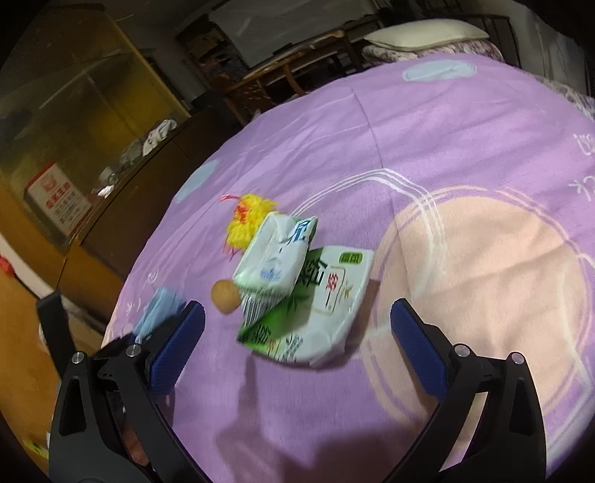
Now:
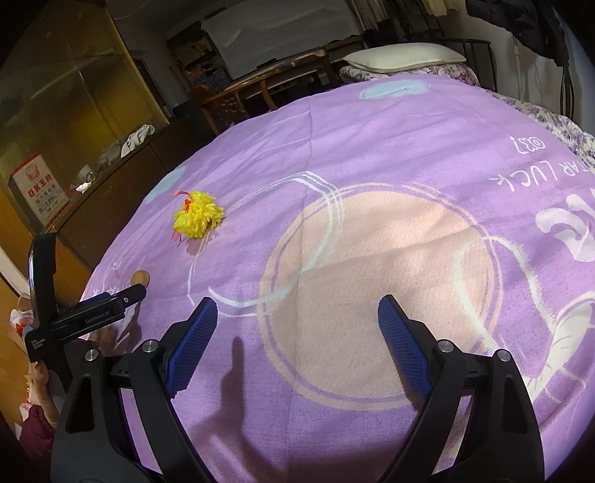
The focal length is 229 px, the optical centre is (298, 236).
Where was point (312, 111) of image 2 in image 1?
[358, 94]
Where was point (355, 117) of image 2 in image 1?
[412, 101]
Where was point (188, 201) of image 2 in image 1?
[241, 209]
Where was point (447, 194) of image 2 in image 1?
[538, 202]
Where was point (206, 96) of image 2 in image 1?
[227, 84]
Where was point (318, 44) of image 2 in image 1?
[333, 26]
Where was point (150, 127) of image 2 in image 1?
[171, 122]
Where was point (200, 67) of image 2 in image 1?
[214, 58]
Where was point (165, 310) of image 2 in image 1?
[228, 342]
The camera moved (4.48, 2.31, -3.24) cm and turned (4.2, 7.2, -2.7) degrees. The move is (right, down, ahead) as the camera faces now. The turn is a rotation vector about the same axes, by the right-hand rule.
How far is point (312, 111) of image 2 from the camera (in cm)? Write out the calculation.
In image 1: (358, 94)
Lens distortion: too large to triangulate
Depth by eye ≈ 40.0 cm
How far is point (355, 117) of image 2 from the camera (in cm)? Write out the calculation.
In image 1: (412, 101)
Lens distortion: too large to triangulate
Depth by eye ≈ 30.7 cm
